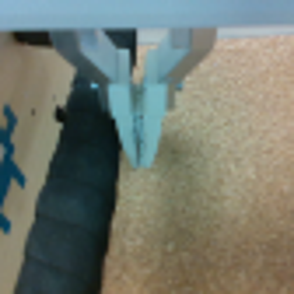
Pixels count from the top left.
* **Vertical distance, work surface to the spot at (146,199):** 0.0 cm
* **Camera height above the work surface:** 28.2 cm
